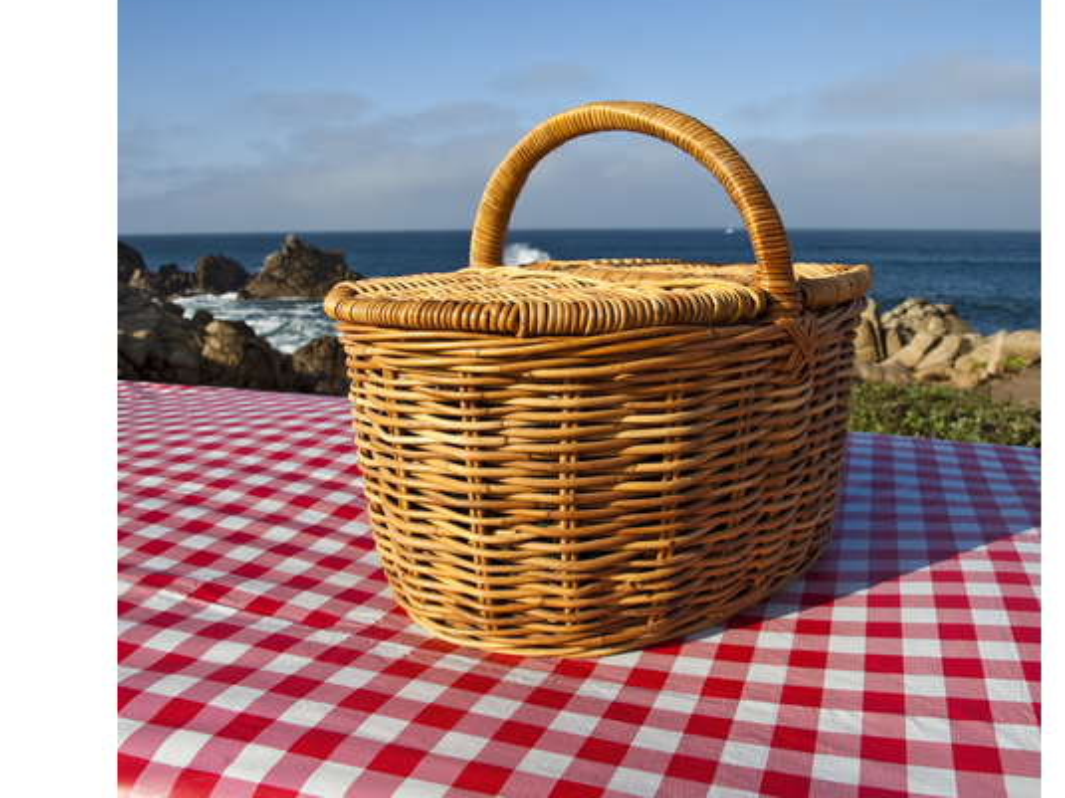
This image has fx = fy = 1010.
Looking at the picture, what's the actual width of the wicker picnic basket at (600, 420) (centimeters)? 39.6 centimeters
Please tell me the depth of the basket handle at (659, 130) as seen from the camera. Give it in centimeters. 77.5 centimeters
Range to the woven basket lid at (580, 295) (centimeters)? 68.7 centimeters
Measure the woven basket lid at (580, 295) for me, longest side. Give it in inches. 14.8 inches
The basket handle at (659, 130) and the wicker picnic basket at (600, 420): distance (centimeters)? 24.3 centimeters
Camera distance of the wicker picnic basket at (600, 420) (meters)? 0.678 meters
